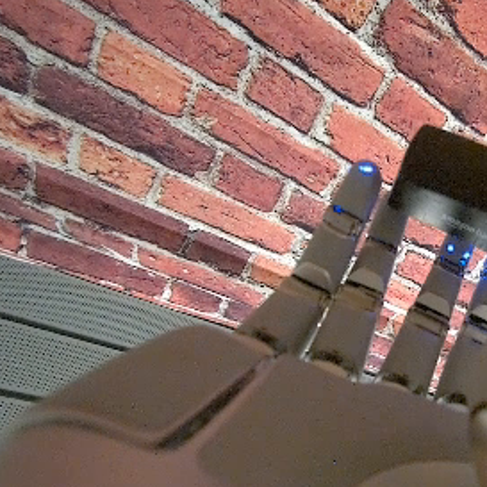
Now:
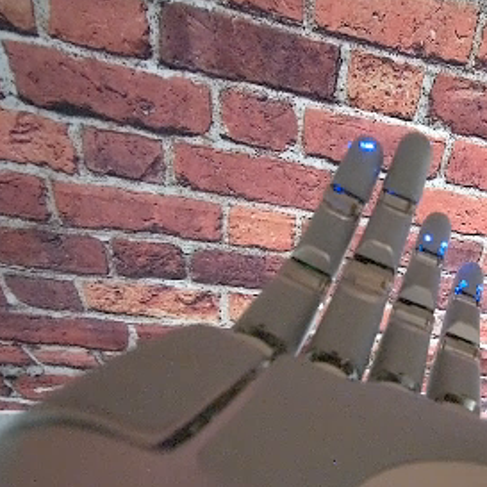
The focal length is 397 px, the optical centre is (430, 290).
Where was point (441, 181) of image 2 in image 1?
[369, 113]
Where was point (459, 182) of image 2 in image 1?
[388, 123]
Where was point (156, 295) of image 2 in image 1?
out of view
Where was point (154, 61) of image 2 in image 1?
out of view
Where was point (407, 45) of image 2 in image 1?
out of view
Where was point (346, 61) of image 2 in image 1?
out of view
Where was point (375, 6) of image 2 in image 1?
out of view
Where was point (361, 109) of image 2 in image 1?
out of view
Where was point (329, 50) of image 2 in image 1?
out of view
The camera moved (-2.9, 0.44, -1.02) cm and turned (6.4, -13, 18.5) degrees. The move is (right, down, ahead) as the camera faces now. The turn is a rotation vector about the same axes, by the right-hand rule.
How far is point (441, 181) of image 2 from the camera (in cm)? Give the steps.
Same point in image 1: (369, 113)
Lens distortion: small, but non-square pixels can throw off triangulation
Estimated depth ≈ 55.7 cm
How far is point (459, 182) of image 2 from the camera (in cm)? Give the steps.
Same point in image 1: (388, 123)
Lens distortion: small, but non-square pixels can throw off triangulation
Estimated depth ≈ 56.2 cm
